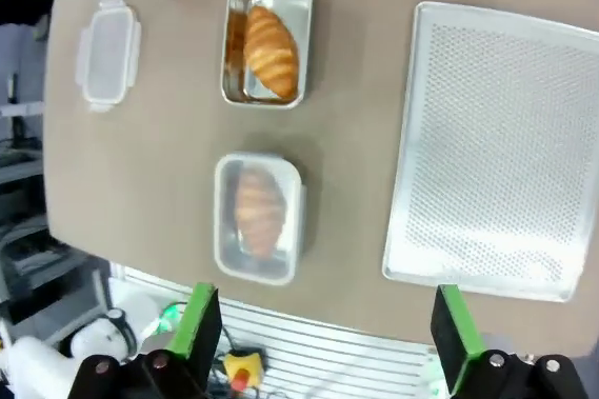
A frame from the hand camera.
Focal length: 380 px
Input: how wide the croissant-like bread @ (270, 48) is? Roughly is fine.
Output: Probably around 7 centimeters.
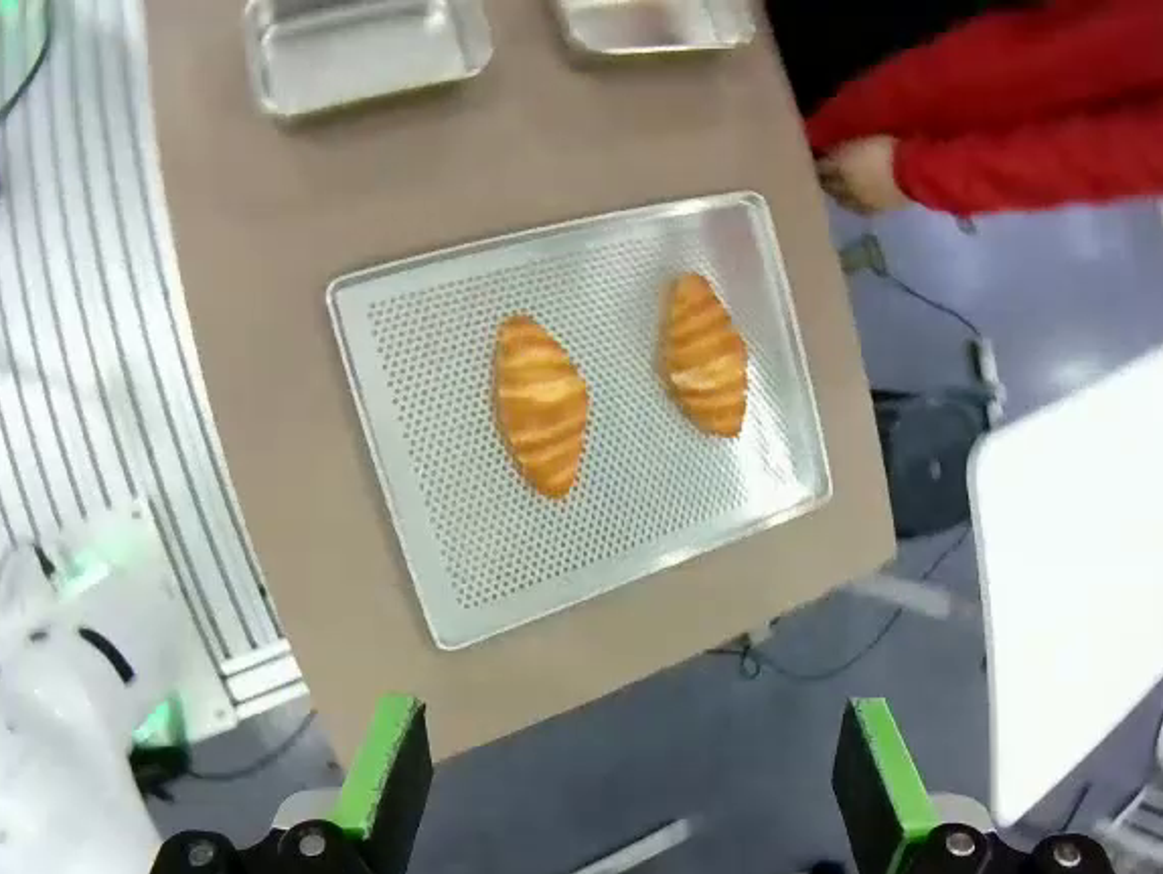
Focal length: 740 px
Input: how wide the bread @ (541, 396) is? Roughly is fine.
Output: Probably around 7 centimeters.
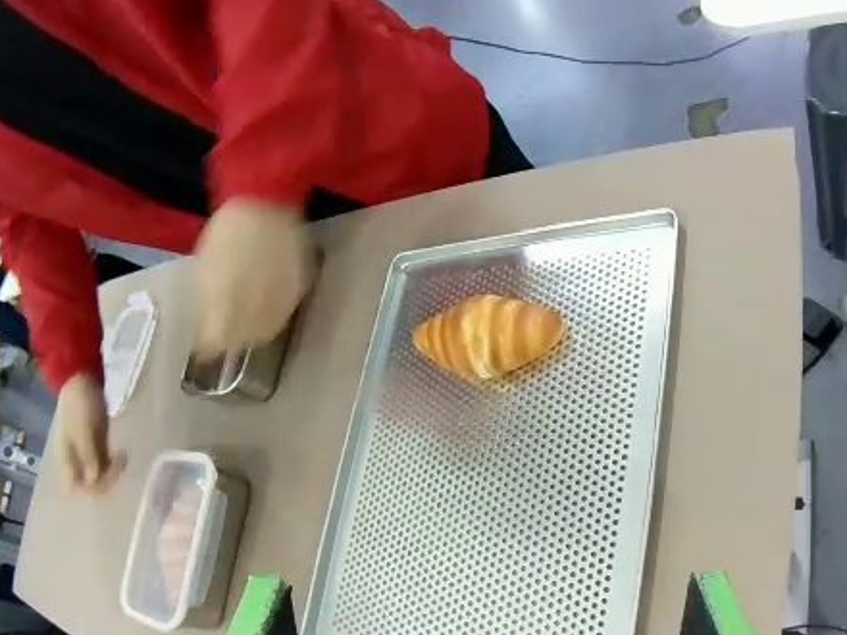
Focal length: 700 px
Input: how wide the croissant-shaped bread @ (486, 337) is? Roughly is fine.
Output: Probably around 7 centimeters.
